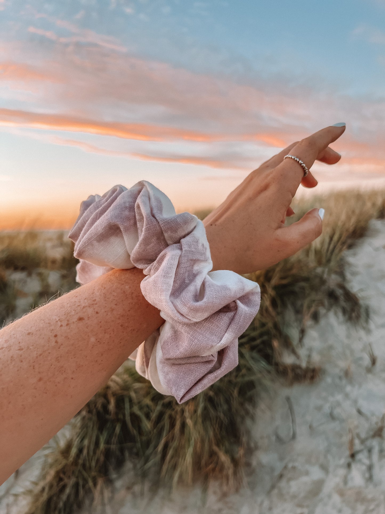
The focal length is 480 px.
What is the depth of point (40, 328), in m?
0.336
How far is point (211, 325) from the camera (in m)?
0.326
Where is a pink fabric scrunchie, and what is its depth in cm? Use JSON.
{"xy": [167, 284], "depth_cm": 31.4}
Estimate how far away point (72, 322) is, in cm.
34.0
